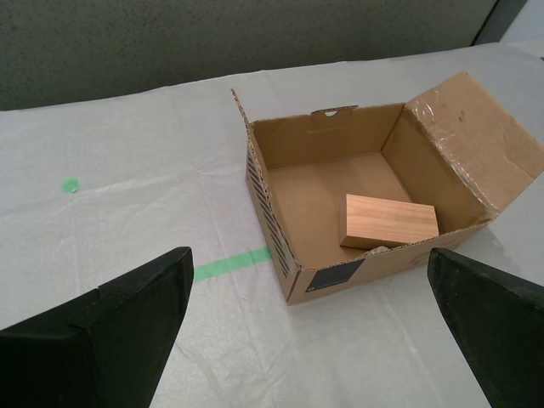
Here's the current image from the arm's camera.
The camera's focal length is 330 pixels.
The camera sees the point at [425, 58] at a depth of 68.4 cm.
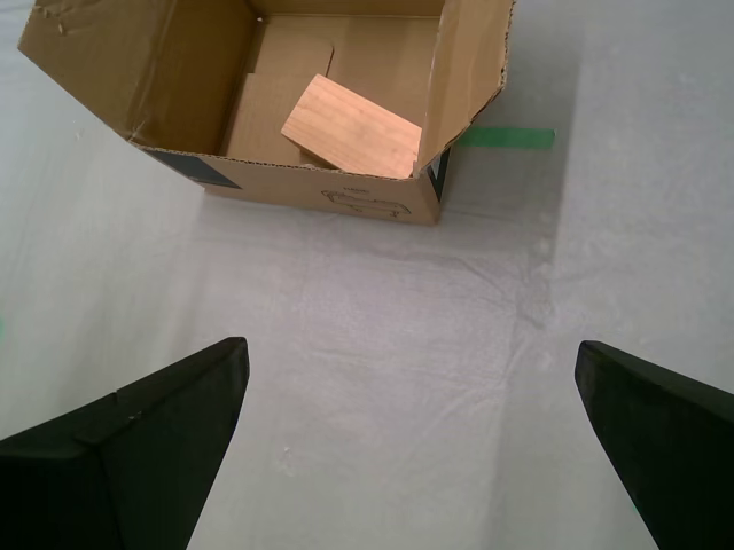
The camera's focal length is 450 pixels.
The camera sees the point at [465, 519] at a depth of 29.0 cm.
